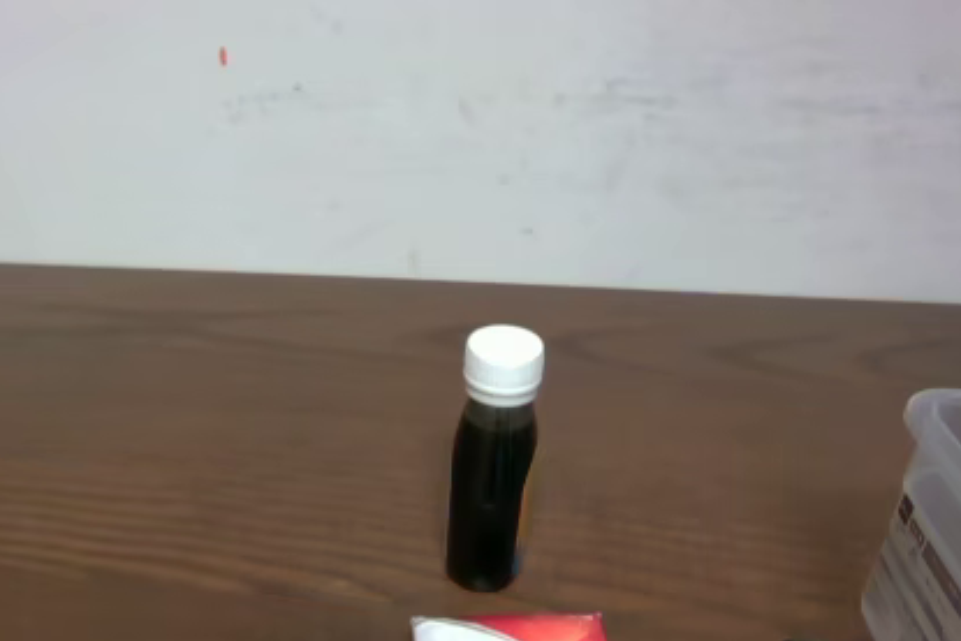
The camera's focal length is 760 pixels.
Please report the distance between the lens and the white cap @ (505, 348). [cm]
28.1 centimetres
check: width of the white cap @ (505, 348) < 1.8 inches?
yes
